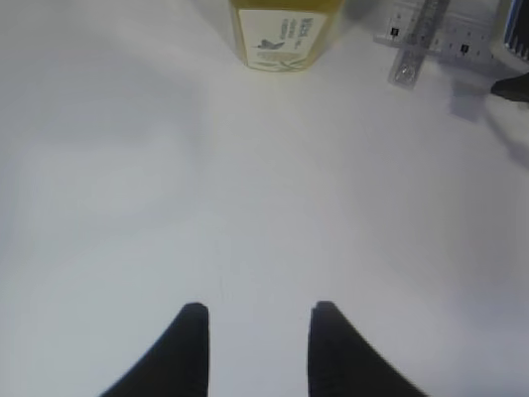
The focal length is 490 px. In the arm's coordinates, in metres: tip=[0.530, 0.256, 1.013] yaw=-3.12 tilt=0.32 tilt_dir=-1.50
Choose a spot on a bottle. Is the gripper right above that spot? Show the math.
Bottle: pixel (285, 26)
Where the gripper would land: (258, 235)
Gap right in the image: about 0.013 m
Gap up in the image: about 0.121 m
Image right, in the arm's axes = (cos(yaw), sin(yaw)) = (cos(-3.12), sin(-3.12)) = (-1.000, -0.022)
Image up, in the arm's axes = (-sin(yaw), cos(yaw)) = (0.022, -1.000)
Move = gap right * image right + gap up * image up = 0.013 * (-1.000, -0.022) + 0.121 * (0.022, -1.000) = (-0.010, -0.121) m
New position = tip + move = (0.530, 0.256) + (-0.010, -0.121) = (0.520, 0.135) m
Distance to move = sqrt((-0.010)^2 + (-0.121)^2) = 0.121 m
Lined up (within 0.02 m)? 0.121 >= 0.02, so no
